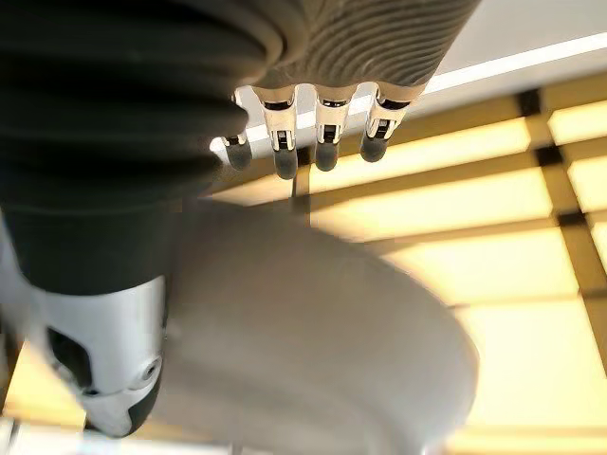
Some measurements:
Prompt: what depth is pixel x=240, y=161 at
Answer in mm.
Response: 175

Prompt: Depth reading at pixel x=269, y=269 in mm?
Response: 116

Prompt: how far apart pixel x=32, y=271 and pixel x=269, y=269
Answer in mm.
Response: 70

